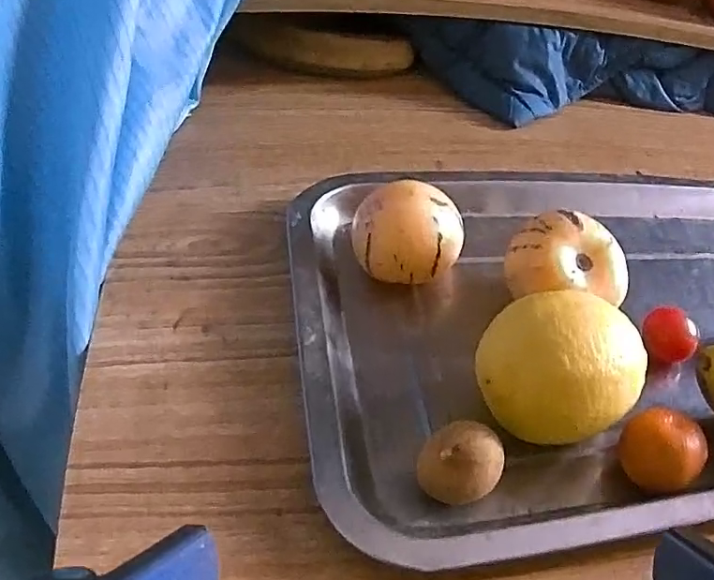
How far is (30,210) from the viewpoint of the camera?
0.920ft

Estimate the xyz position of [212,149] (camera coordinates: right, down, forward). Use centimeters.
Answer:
(-8.5, -8.2, 39.4)

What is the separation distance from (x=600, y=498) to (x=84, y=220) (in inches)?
9.11

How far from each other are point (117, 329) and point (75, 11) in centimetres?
13.9

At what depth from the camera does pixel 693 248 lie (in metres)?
0.352

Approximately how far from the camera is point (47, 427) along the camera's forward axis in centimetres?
32.1

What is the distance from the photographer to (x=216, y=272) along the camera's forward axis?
31.7 cm

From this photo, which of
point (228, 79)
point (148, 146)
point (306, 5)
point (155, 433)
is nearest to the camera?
point (155, 433)

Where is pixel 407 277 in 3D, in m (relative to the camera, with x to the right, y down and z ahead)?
(0.022, -0.005, 0.302)

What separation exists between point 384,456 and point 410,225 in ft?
0.327

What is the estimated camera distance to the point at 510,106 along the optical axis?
1.413 feet

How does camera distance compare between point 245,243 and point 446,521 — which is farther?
point 245,243

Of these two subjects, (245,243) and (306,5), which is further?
(306,5)

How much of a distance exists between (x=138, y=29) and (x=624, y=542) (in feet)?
1.086

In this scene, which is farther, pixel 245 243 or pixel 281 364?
pixel 245 243

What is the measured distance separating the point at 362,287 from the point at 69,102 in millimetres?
154

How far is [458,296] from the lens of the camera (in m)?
0.312

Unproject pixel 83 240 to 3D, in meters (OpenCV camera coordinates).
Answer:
(-0.115, -0.023, 0.275)

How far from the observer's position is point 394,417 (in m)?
0.262

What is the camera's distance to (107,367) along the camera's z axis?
27.3cm

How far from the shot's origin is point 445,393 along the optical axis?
10.72 inches

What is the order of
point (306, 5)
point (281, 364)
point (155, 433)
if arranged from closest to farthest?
point (155, 433) < point (281, 364) < point (306, 5)

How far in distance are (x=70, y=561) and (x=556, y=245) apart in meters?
0.222
